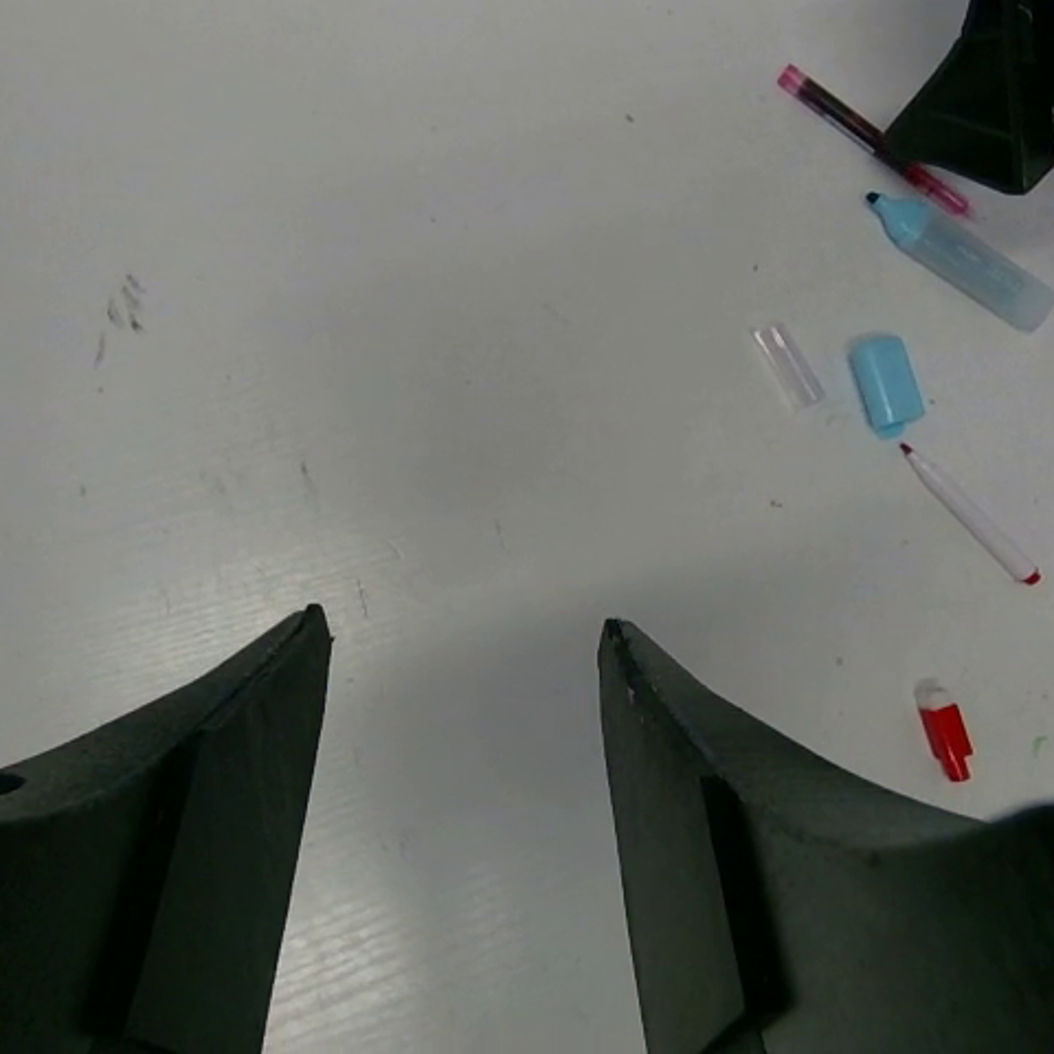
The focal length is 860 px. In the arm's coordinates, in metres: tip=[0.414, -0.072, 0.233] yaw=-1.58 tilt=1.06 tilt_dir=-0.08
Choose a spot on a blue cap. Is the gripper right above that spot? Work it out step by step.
Blue cap: pixel (879, 361)
Going straight down, the gripper lands at: (426, 662)
Error right in the picture ≈ 0.201 m
Error up in the picture ≈ 0.137 m
Picture right, in the arm's axes = (cos(yaw), sin(yaw)) = (cos(-1.58), sin(-1.58)) = (-0.009, -1.000)
Picture up, in the arm's axes = (-sin(yaw), cos(yaw)) = (1.000, -0.009)
Move = error right × picture right + error up × picture up = 0.201 × (-0.009, -1.000) + 0.137 × (1.000, -0.009) = (0.135, -0.202) m
Target = tip + move = (0.414, -0.072) + (0.135, -0.202) = (0.549, -0.274) m
Distance to move = √(0.135² + (-0.202)²) = 0.243 m
Lined up (within 0.02 m)? 0.243 ≥ 0.02, so no
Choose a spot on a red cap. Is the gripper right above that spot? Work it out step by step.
Red cap: pixel (947, 734)
Going straight down, the gripper lands at: (426, 662)
Error right in the picture ≈ 0.228 m
Error up in the picture ≈ -0.029 m
Picture right, in the arm's axes = (cos(yaw), sin(yaw)) = (cos(-1.58), sin(-1.58)) = (-0.009, -1.000)
Picture up, in the arm's axes = (-sin(yaw), cos(yaw)) = (1.000, -0.009)
Move = error right × picture right + error up × picture up = 0.228 × (-0.009, -1.000) + (-0.029) × (1.000, -0.009) = (-0.031, -0.228) m
Target = tip + move = (0.414, -0.072) + (-0.031, -0.228) = (0.383, -0.300) m
Distance to move = √((-0.031)² + (-0.228)²) = 0.230 m
Lined up (within 0.02 m)? 0.230 ≥ 0.02, so no
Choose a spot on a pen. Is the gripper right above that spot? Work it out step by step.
Pen: pixel (976, 521)
Going straight down, the gripper lands at: (426, 662)
Error right in the picture ≈ 0.254 m
Error up in the picture ≈ 0.067 m
Picture right, in the arm's axes = (cos(yaw), sin(yaw)) = (cos(-1.58), sin(-1.58)) = (-0.009, -1.000)
Picture up, in the arm's axes = (-sin(yaw), cos(yaw)) = (1.000, -0.009)
Move = error right × picture right + error up × picture up = 0.254 × (-0.009, -1.000) + 0.067 × (1.000, -0.009) = (0.065, -0.255) m
Target = tip + move = (0.414, -0.072) + (0.065, -0.255) = (0.479, -0.327) m
Distance to move = √(0.065² + (-0.255)²) = 0.263 m
Lined up (within 0.02 m)? 0.263 ≥ 0.02, so no
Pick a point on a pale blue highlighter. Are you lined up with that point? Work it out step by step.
Pale blue highlighter: pixel (923, 231)
Going straight down, the gripper lands at: (426, 662)
Error right in the picture ≈ 0.229 m
Error up in the picture ≈ 0.204 m
Picture right, in the arm's axes = (cos(yaw), sin(yaw)) = (cos(-1.58), sin(-1.58)) = (-0.009, -1.000)
Picture up, in the arm's axes = (-sin(yaw), cos(yaw)) = (1.000, -0.009)
Move = error right × picture right + error up × picture up = 0.229 × (-0.009, -1.000) + 0.204 × (1.000, -0.009) = (0.202, -0.231) m
Target = tip + move = (0.414, -0.072) + (0.202, -0.231) = (0.616, -0.303) m
Distance to move = √(0.202² + (-0.231)²) = 0.307 m
Lined up (within 0.02 m)? 0.307 ≥ 0.02, so no
